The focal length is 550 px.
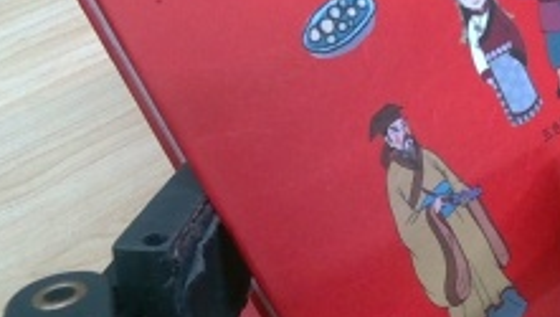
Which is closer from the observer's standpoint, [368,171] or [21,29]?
[368,171]

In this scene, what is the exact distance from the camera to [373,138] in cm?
8.1

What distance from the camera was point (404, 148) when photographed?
0.082 metres

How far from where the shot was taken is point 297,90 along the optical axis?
0.079 metres

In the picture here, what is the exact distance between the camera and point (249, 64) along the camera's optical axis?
0.254 ft

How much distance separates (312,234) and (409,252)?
0.015m

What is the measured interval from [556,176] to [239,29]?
0.058 meters

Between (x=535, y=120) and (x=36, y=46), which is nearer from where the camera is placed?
(x=535, y=120)

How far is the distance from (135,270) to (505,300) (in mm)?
56

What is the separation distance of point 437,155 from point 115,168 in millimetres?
211

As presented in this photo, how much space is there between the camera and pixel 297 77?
0.259ft

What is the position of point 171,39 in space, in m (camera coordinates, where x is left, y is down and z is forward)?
(0.014, -0.016, 0.075)

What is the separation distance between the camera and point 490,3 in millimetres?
89

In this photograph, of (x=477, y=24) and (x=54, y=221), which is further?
(x=54, y=221)

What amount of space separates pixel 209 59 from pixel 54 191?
8.29 inches

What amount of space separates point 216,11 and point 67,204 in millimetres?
205

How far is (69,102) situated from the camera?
29.8 cm

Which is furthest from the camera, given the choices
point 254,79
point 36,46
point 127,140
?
point 36,46

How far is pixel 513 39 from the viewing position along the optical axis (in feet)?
0.293

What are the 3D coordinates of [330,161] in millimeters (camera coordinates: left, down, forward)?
(-8, 0, 79)

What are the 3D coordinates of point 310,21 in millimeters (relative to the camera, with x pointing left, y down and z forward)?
(-5, -20, 80)

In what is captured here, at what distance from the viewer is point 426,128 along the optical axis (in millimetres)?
83

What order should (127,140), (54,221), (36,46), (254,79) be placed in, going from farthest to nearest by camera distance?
(36,46) > (127,140) > (54,221) > (254,79)
